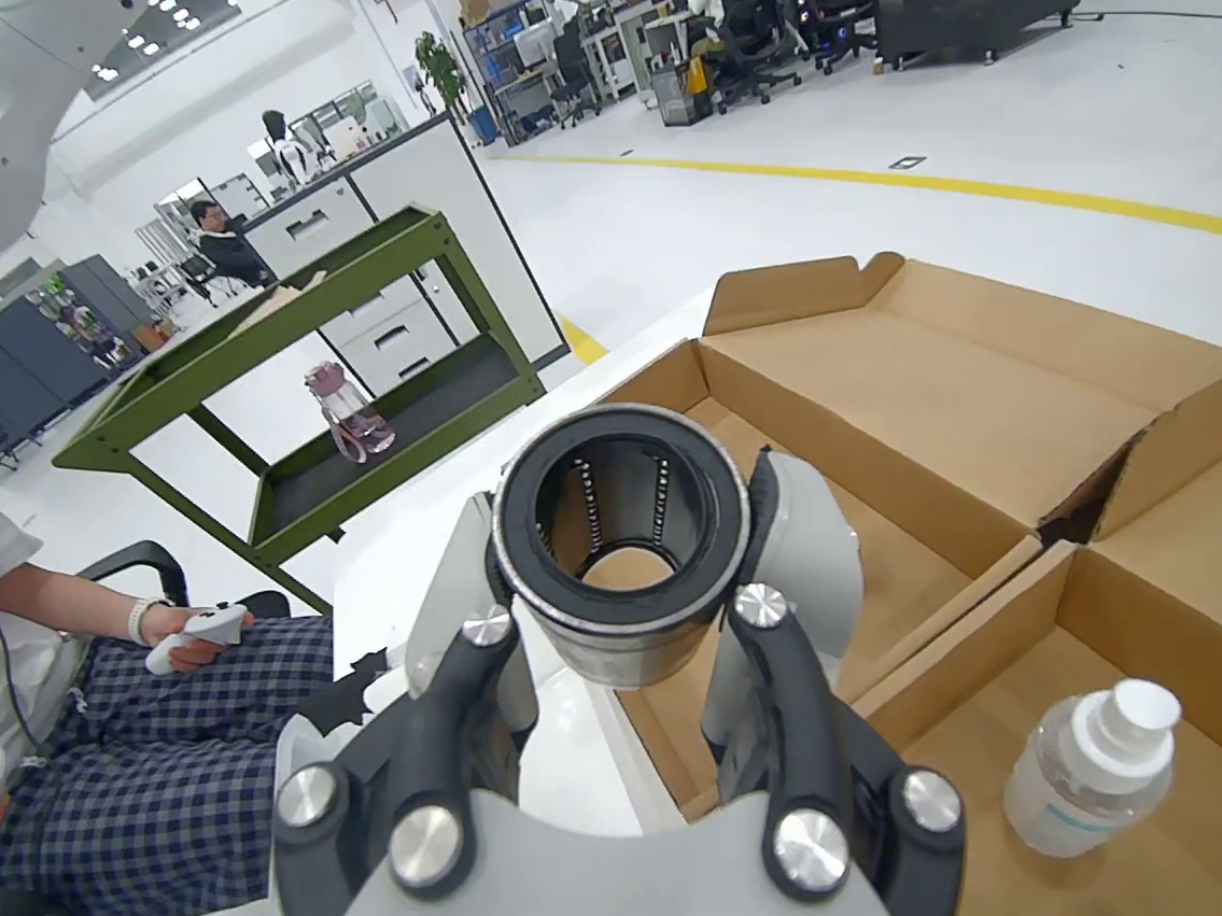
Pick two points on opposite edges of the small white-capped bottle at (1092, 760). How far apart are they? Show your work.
Physical size ≈ 4.2 cm
Opposite edges: (1056, 703), (1133, 823)
Apparent size = sqrt((1133 - 1056)^2 + (823 - 703)^2) = 143 px
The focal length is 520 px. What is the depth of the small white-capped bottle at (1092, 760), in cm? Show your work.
Depth = focal length * physical size / apparent size = 520 * 4.2 / 143 = 15.3 cm
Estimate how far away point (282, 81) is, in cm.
506.3
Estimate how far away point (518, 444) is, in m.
0.597
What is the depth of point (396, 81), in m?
5.444
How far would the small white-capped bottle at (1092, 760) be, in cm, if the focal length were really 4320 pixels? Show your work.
Depth = focal length * physical size / apparent size = 4320 * 4.2 / 143 = 126.9 cm
